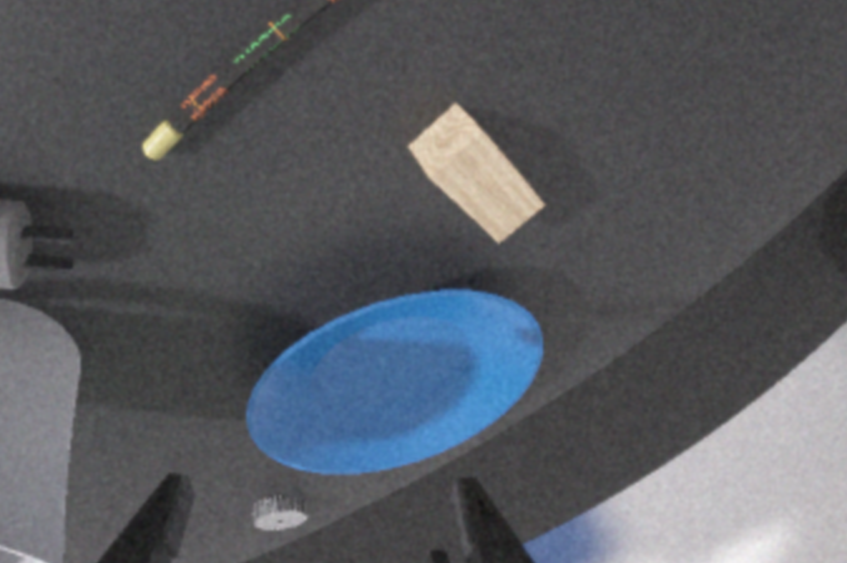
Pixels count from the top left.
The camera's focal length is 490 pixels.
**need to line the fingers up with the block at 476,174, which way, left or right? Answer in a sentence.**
To grasp the block at 476,174, the jaws have to slide right.

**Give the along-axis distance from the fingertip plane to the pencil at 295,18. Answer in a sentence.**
Only counting the approach direction, the pencil at 295,18 is forward of the fingertip plane by 5.5 centimeters.

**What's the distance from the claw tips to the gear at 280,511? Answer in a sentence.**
Measured from the fingertips, the gear at 280,511 is 24.1 centimeters away.

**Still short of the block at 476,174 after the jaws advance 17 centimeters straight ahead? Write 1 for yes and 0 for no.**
0

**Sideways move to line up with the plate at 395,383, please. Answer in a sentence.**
Measured left/right from the fingertips, the plate at 395,383 sits 3.0 centimeters to the right.

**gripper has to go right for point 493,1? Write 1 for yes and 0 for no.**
1

